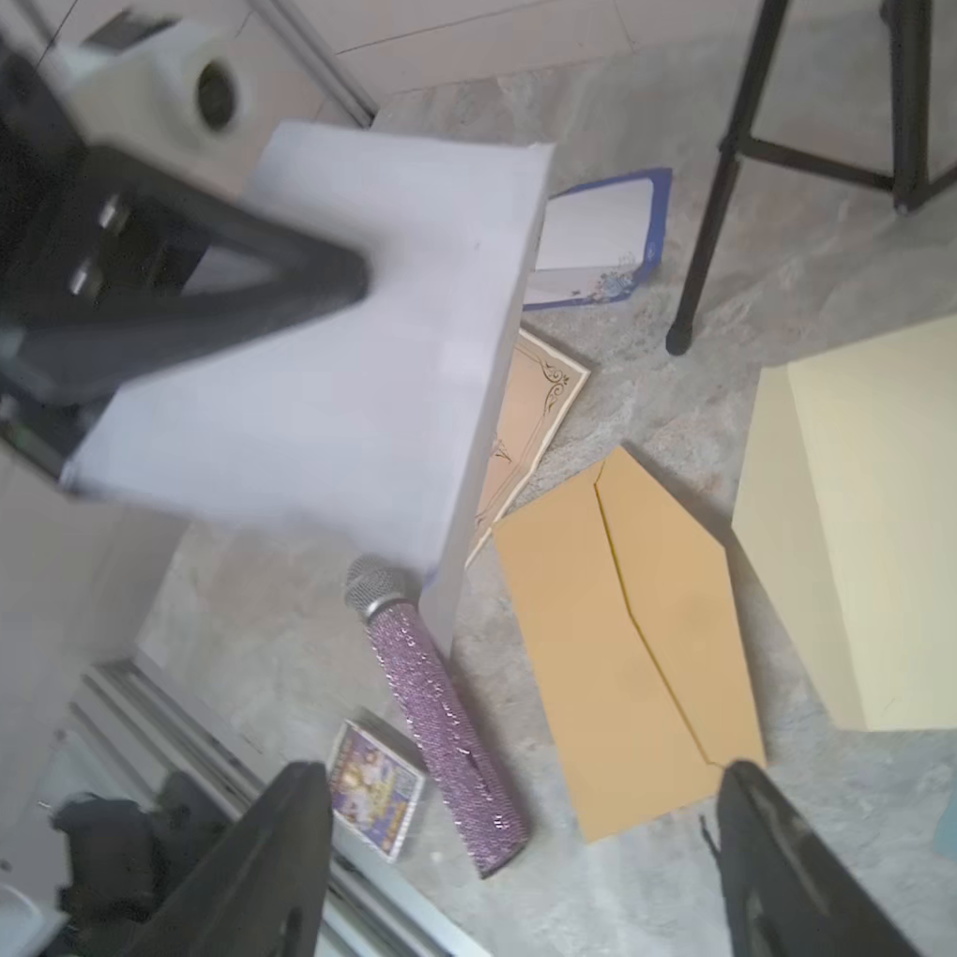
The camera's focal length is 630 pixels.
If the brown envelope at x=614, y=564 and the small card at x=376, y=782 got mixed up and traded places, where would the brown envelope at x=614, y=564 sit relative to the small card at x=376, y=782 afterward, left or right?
Left.
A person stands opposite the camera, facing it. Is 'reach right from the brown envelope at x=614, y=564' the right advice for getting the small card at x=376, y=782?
Yes.
